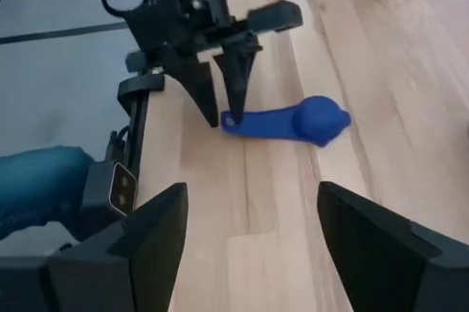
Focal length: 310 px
Input: What is the depth gap between the gripper fingertips and the blue cup, along the approach direction only? Report lengths in millimeters. Tell me briefly.
Output: Approx. 219 millimeters.
Input: From the wrist camera, does the blue cup show up left or right of the gripper? Tell me briefly.
Output: Easy: right.
